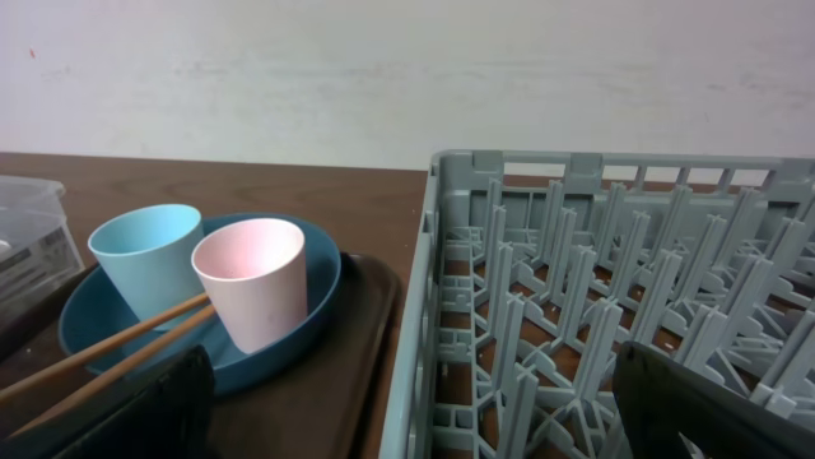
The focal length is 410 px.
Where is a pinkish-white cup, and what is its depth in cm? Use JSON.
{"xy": [250, 255], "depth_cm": 31.2}
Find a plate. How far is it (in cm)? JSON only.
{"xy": [97, 314], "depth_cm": 30.9}
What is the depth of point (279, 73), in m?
0.563
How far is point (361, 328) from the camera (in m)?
0.331
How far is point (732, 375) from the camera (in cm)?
26.7
